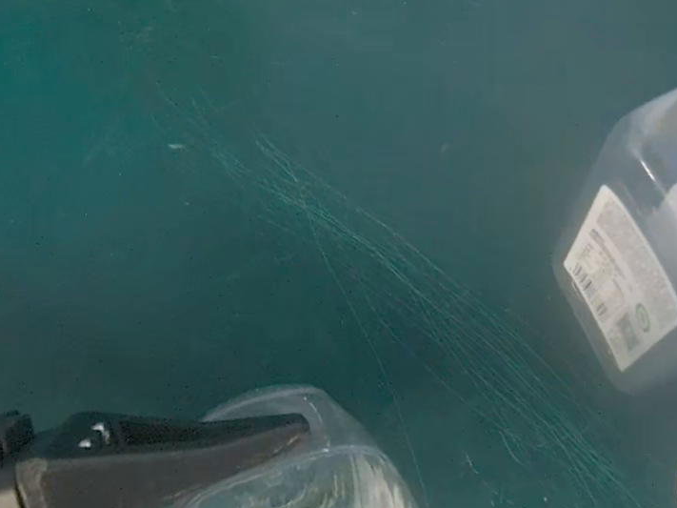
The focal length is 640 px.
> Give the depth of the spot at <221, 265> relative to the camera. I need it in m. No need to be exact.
Approximately 0.39 metres
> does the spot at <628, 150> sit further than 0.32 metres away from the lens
No
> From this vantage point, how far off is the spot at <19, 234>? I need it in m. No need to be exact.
Approximately 0.42 metres
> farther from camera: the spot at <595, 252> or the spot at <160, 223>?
The spot at <160, 223>
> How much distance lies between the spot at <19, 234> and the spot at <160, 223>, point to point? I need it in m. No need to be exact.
Approximately 0.10 metres
